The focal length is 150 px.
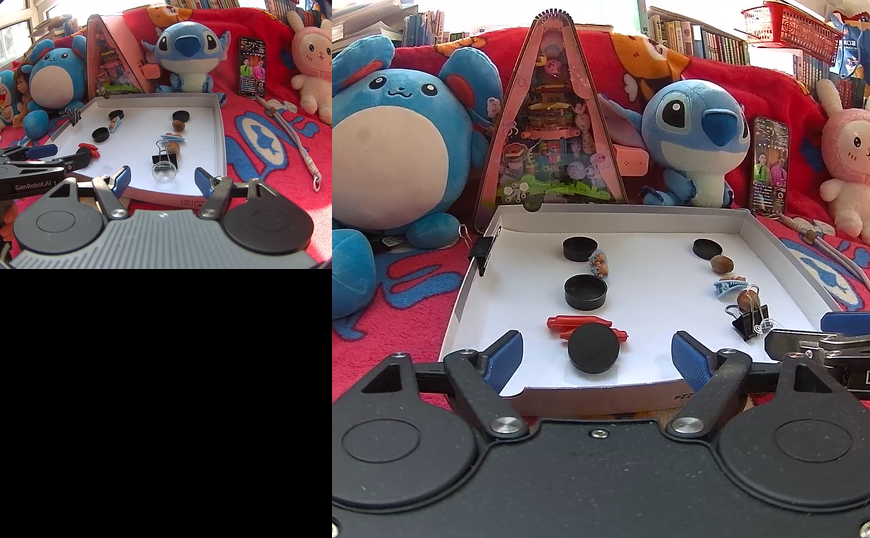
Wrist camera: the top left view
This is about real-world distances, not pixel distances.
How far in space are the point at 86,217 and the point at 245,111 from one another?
33.4 cm

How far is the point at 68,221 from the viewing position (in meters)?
0.044

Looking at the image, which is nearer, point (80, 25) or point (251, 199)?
point (251, 199)

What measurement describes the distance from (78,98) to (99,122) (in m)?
0.132

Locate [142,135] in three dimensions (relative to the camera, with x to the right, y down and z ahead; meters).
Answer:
(-0.038, 0.006, 0.272)

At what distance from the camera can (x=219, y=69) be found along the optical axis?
36.7 centimetres

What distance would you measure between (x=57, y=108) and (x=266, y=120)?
53.1 centimetres

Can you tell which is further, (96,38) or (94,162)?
(96,38)

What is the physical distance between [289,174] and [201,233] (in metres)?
0.209

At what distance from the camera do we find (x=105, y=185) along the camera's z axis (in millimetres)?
80

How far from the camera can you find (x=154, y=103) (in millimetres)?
340

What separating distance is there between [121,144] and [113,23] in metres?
0.271

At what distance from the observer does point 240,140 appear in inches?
9.10

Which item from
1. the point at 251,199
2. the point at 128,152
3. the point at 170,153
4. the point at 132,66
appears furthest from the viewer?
the point at 132,66

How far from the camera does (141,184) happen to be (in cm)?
19.2

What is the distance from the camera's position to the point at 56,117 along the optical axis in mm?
387

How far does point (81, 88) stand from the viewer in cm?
36.6

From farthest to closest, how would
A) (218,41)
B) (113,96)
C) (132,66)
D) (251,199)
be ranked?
(113,96) > (132,66) > (218,41) > (251,199)

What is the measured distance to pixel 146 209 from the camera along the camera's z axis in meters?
0.167

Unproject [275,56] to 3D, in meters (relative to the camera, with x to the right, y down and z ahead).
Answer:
(0.312, -0.211, 0.314)

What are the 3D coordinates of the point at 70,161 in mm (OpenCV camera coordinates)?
(-110, 35, 156)

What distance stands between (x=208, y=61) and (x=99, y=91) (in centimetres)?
27.6

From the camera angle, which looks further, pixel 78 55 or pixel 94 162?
pixel 78 55
